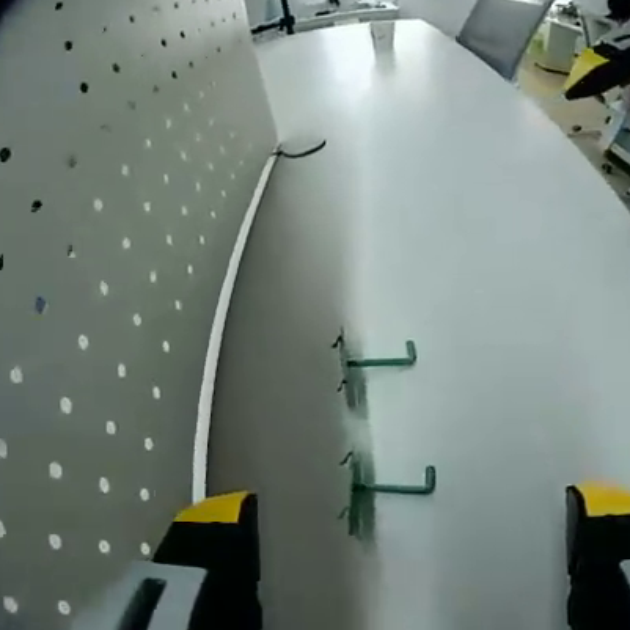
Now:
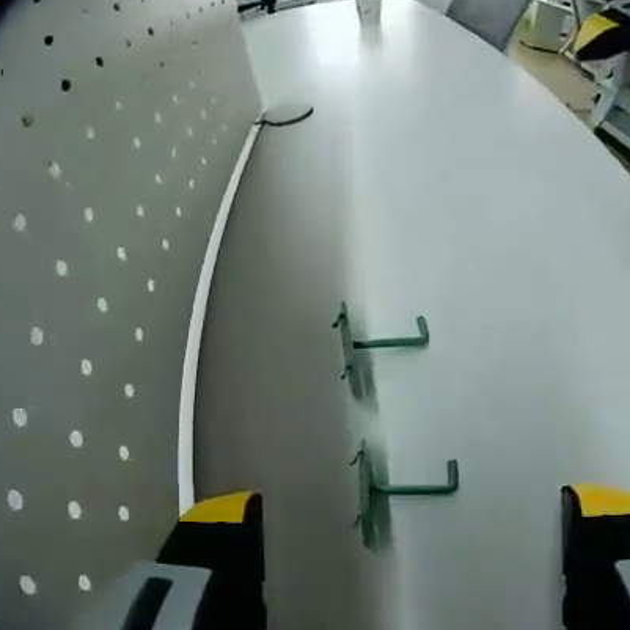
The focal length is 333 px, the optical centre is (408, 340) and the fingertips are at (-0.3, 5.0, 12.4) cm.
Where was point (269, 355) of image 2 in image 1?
[277, 370]
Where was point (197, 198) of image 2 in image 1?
[217, 228]
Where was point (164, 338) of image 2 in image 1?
[186, 351]
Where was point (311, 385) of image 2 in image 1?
[311, 397]
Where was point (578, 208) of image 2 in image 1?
[567, 237]
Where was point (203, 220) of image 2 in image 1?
[223, 248]
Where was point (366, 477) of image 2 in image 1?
[351, 475]
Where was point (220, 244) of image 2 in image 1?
[237, 271]
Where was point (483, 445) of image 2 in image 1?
[461, 453]
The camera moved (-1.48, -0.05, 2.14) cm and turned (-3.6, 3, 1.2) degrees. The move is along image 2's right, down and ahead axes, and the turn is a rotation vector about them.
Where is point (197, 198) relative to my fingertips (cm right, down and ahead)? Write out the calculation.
Same point in image 1: (217, 228)
Lens distortion: too large to triangulate
Estimated depth ≈ 16.3 cm
Right of the camera ≈ -13.2 cm
Down from the camera ≈ -8.8 cm
Offset = (right, down, depth) - fingertips = (-13.2, -8.8, 16.3) - (-0.3, 5.0, 12.4) = (-12.9, -13.8, 3.9) cm
Is that point where the fingertips would close? no
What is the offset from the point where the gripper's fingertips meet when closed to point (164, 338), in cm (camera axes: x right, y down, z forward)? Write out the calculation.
Same point in image 1: (186, 351)
Lens distortion: too large to triangulate
Estimated depth ≈ 13.0 cm
Right of the camera ≈ -11.9 cm
Down from the camera ≈ -0.1 cm
Offset = (right, down, depth) - fingertips = (-11.9, -0.1, 13.0) - (-0.3, 5.0, 12.4) = (-11.6, -5.1, 0.6) cm
Is that point where the fingertips would close? no
